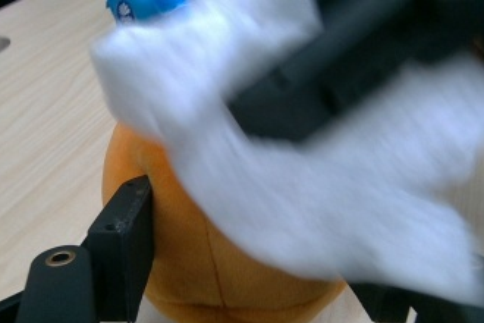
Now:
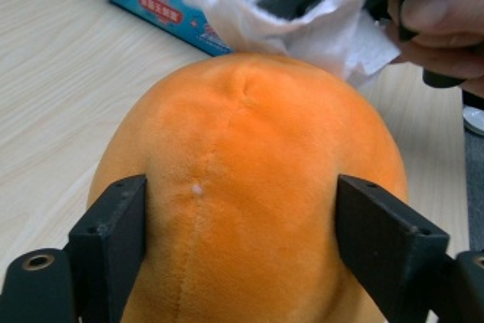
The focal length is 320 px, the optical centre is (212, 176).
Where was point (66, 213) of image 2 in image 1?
hidden
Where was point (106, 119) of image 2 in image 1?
hidden
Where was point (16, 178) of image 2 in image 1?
[38, 226]
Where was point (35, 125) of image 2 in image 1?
[55, 172]
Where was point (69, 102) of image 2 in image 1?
[85, 145]
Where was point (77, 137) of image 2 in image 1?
[91, 180]
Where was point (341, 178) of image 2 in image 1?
hidden
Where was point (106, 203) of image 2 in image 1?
on the gripper
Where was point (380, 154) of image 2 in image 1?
hidden
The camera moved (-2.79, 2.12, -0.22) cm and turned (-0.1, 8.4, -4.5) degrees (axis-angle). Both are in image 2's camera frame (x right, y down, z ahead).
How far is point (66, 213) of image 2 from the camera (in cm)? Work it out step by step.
In image 1: hidden, so can't triangulate
Depth ≈ 18.0 cm
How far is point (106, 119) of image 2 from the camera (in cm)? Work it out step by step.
In image 1: hidden, so can't triangulate
Depth ≈ 23.2 cm
